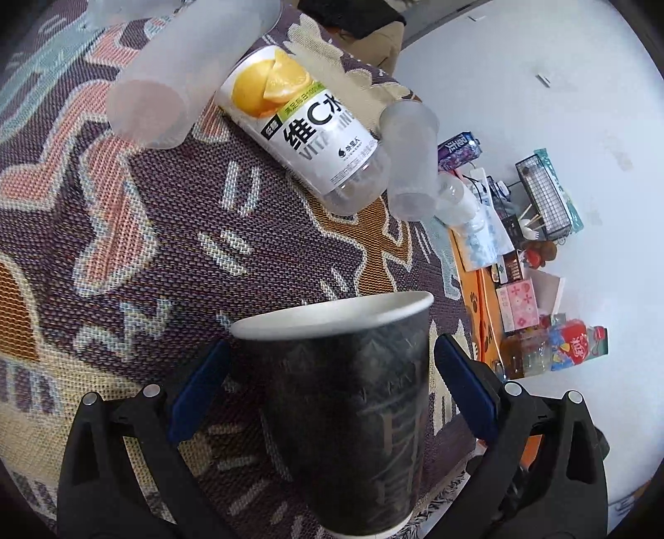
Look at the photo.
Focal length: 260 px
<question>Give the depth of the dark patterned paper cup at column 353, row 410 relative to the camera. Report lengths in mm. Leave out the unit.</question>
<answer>77</answer>
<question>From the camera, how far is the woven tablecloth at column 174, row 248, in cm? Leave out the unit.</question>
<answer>11.2</answer>
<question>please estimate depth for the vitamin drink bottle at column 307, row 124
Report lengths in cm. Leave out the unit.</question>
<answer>13.6</answer>
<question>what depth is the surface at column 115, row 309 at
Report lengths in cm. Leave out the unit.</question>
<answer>8.2</answer>
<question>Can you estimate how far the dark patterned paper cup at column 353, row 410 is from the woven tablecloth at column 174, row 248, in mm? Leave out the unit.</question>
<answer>111</answer>
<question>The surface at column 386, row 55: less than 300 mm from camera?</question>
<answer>no</answer>
